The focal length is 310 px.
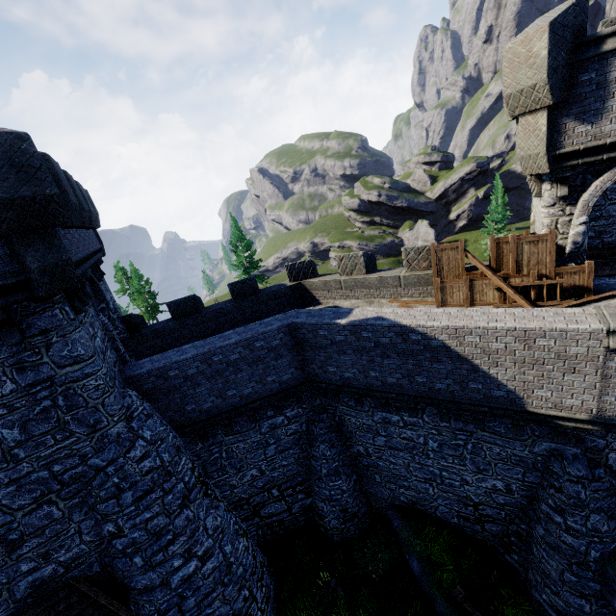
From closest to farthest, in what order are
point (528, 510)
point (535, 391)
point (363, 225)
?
point (535, 391) < point (528, 510) < point (363, 225)

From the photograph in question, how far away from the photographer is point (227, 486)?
518 inches

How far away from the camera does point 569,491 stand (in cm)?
867

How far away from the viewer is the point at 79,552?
28.1 ft

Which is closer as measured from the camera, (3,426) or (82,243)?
(3,426)

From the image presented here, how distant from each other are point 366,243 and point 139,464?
192 ft

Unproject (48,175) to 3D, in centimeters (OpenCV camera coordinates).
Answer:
(-547, -279, 649)

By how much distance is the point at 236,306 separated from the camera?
14.6m

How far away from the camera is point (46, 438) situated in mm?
7613

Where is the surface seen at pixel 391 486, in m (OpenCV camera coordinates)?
(3.55, 7.60, 13.12)

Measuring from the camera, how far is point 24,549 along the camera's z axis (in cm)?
789

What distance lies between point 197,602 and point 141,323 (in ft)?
34.9

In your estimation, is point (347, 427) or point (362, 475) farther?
point (362, 475)

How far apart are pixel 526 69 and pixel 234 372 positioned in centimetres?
1252

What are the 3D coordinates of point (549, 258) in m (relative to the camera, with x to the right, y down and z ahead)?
(7.62, -1.57, 9.73)

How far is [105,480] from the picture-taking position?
8.25 m

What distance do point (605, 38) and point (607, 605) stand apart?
15.1 metres

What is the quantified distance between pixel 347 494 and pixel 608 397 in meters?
9.98

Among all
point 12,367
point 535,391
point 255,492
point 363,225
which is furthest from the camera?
point 363,225

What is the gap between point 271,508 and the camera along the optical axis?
14.2 m

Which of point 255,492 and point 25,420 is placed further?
point 255,492

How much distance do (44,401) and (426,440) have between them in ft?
37.6

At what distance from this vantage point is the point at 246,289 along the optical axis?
14672mm
